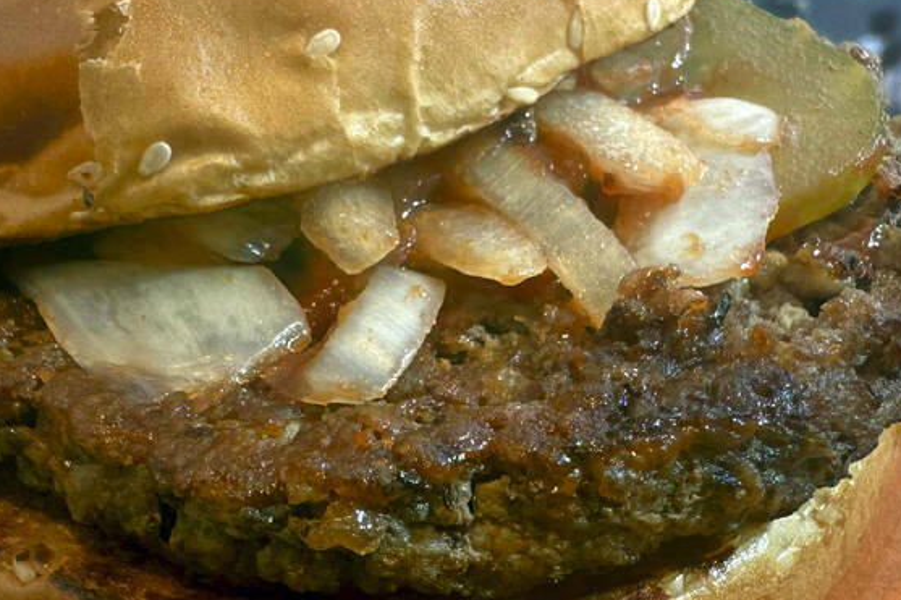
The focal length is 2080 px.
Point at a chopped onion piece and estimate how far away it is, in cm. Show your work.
Position in the image: (165, 317)
Edge pixels: (18, 287), (306, 333)
Size in the image = sqrt((306 - 18)^2 + (333 - 287)^2) = 292 px
Real size ≈ 2.8 cm
Depth = focal length * real size / size in the image = 2080 * 2.8 / 292 = 19.9 cm
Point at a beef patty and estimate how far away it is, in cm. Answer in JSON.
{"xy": [473, 406], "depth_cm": 19.0}
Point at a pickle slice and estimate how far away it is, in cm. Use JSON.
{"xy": [799, 96], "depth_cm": 22.1}
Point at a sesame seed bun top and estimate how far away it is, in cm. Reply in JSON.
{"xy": [199, 16], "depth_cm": 19.3}
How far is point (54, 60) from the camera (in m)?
0.194
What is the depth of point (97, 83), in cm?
19.1
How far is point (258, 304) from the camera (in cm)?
19.8
